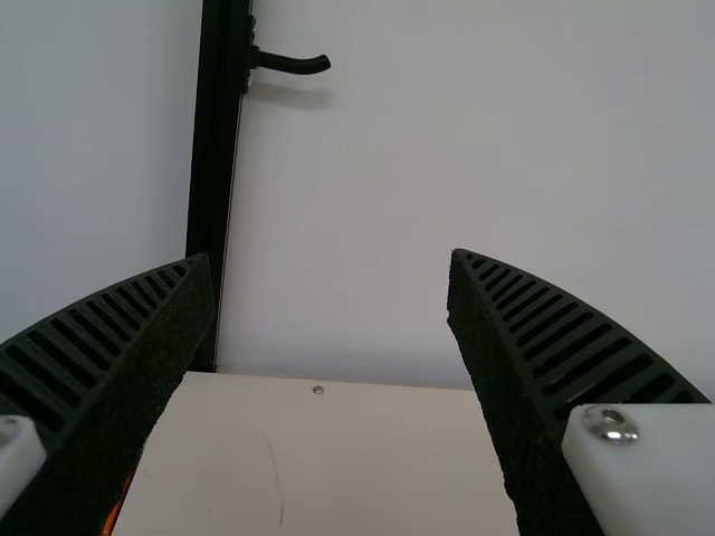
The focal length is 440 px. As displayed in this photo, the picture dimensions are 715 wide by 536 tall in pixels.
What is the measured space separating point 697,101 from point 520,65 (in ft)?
0.851

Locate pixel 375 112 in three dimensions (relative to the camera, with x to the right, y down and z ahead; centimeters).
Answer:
(2.3, -18.4, 53.7)

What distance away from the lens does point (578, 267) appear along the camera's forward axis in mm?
625

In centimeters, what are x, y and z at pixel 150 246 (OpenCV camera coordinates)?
(-25.6, -1.8, 53.7)

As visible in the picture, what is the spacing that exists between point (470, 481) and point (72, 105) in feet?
1.966

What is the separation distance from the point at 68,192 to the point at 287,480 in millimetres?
410

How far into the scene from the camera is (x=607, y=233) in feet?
2.025

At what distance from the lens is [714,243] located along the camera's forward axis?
2.102 ft

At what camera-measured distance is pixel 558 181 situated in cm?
58.9

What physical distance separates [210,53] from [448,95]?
0.928 ft

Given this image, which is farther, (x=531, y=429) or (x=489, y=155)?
(x=489, y=155)

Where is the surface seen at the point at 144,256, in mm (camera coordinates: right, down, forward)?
(-264, -6, 538)

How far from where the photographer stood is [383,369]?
62.6 cm

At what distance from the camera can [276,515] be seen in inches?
14.66

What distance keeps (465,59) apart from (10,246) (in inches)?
23.31

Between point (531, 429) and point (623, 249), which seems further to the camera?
point (623, 249)

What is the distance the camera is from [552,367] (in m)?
0.086

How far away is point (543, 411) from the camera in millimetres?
75

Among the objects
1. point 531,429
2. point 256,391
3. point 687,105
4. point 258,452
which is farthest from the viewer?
point 687,105

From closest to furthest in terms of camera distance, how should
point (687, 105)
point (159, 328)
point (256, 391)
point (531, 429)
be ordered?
1. point (531, 429)
2. point (159, 328)
3. point (256, 391)
4. point (687, 105)

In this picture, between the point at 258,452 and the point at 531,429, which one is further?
the point at 258,452

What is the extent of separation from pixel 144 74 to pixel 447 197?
39.1 cm

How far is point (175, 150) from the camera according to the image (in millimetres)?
513
